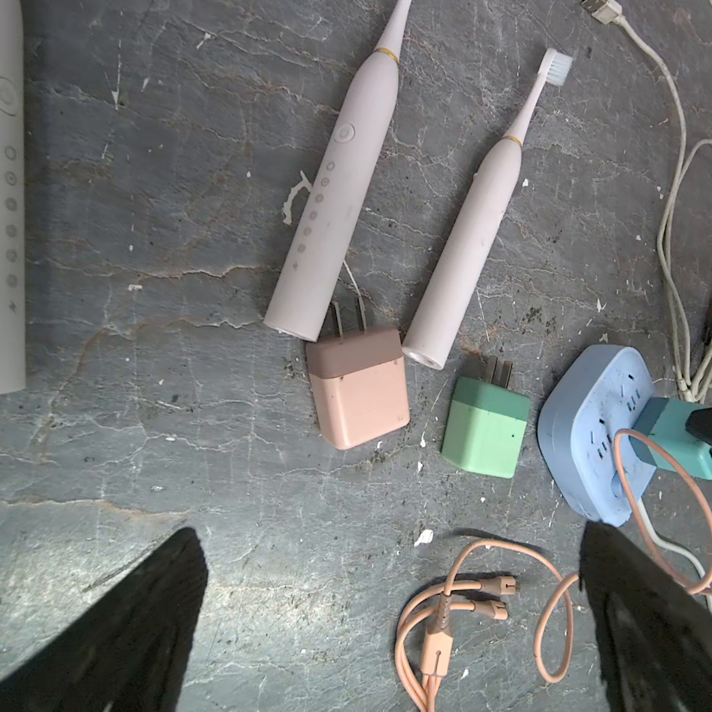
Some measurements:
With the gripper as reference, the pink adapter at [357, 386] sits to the left.
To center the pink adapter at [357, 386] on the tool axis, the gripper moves 0.017 m left and 0.021 m down.
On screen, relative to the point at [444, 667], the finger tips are higher.
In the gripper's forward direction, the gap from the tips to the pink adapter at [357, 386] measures 0.092 m.
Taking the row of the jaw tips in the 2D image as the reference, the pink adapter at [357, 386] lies above it.
